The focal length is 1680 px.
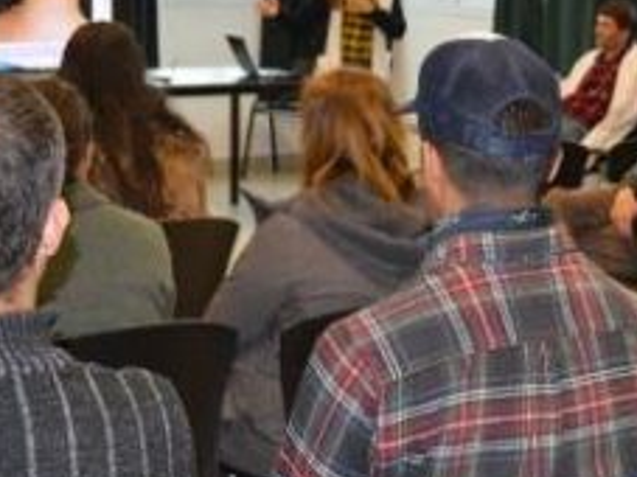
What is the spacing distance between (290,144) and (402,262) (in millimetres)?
7786

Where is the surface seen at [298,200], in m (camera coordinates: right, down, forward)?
(-0.03, -0.07, 3.01)

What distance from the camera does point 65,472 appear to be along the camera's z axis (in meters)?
1.48

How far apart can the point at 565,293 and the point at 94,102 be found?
210cm

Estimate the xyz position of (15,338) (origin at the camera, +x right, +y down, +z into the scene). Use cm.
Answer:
(-26, 9, 150)

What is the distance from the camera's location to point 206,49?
1058 cm

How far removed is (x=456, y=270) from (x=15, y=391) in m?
0.49

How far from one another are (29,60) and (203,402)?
5915 millimetres

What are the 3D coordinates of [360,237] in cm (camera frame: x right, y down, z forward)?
(7, 0, 295)

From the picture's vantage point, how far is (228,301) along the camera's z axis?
3002 millimetres

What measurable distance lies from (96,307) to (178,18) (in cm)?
758

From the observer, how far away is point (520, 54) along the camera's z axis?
1831 millimetres

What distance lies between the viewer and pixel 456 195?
1803 mm

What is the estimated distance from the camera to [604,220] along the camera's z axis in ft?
18.1

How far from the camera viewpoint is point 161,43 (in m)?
10.4

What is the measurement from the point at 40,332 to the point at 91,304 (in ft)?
4.84

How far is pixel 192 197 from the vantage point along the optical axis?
12.6 feet

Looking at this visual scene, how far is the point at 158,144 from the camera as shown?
149 inches
